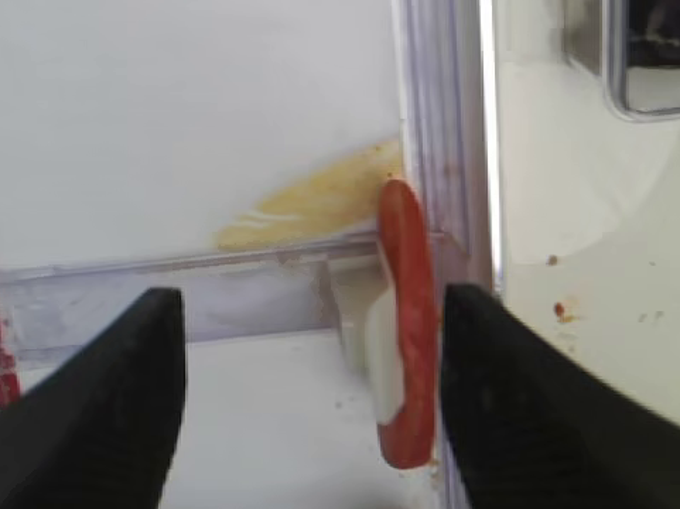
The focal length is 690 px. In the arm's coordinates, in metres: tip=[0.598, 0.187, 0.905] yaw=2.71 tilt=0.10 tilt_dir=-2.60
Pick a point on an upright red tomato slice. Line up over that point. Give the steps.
Upright red tomato slice: pixel (407, 338)
Spot straight below the gripper: (288, 155)
Gap right in the picture ≈ 0.034 m
Gap up in the picture ≈ -0.045 m
Picture right, in the arm's axes = (cos(yaw), sin(yaw)) = (cos(2.71), sin(2.71)) = (-0.908, 0.418)
Picture up, in the arm's axes = (-sin(yaw), cos(yaw)) = (-0.418, -0.908)
Move = gap right × picture right + gap up × picture up = 0.034 × (-0.908, 0.418) + (-0.045) × (-0.418, -0.908) = (-0.012, 0.055) m
Target = tip + move = (0.598, 0.187) + (-0.012, 0.055) = (0.586, 0.242) m
Length of the move = √((-0.012)² + 0.055²) = 0.056 m
Lined up to begin with (within 0.02 m)? 0.056 ≥ 0.02, so no
